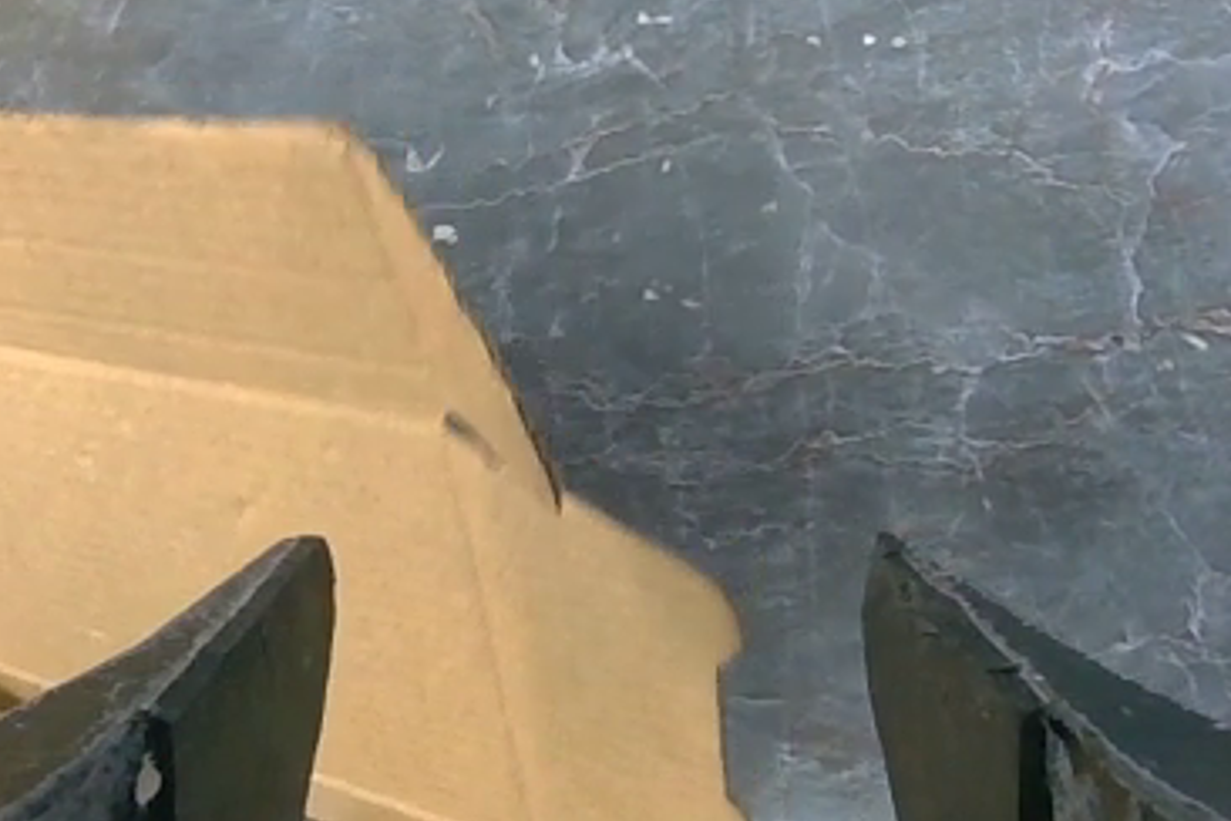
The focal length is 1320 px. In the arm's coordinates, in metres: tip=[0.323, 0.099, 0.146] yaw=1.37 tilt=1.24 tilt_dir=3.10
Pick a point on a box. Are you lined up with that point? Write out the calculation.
Box: pixel (92, 358)
Going straight down, the gripper lands at: (736, 632)
Gap right in the image ≈ -0.097 m
Gap up in the image ≈ 0.048 m
Image right, in the arm's axes = (cos(yaw), sin(yaw)) = (cos(1.37), sin(1.37)) = (0.199, 0.980)
Image up, in the arm's axes = (-sin(yaw), cos(yaw)) = (-0.980, 0.199)
Move = gap right × image right + gap up × image up = -0.097 × (0.199, 0.980) + 0.048 × (-0.980, 0.199) = (-0.066, -0.086) m
Target = tip + move = (0.323, 0.099) + (-0.066, -0.086) = (0.257, 0.013) m
Distance to move = √((-0.066)² + (-0.086)²) = 0.108 m
Lined up (within 0.02 m)? 0.108 ≥ 0.02, so no
